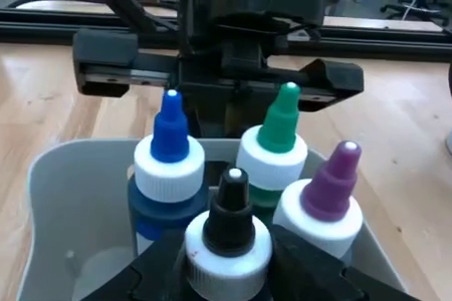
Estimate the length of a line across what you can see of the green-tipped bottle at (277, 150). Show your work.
True span ≈ 2.7 cm
Edges: (246, 131), (303, 167)
Apparent span = √((303 - 246)² + (167 - 131)²) = 67 px
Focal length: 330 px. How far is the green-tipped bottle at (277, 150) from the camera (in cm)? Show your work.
Depth = focal length × true span / apparent span = 330 × 2.7 / 67 = 13.3 cm
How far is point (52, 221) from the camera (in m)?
0.155
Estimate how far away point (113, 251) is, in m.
0.202
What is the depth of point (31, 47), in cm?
41.1
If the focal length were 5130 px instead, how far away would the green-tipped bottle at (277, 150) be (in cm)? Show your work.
Depth = focal length × true span / apparent span = 5130 × 2.7 / 67 = 206.7 cm
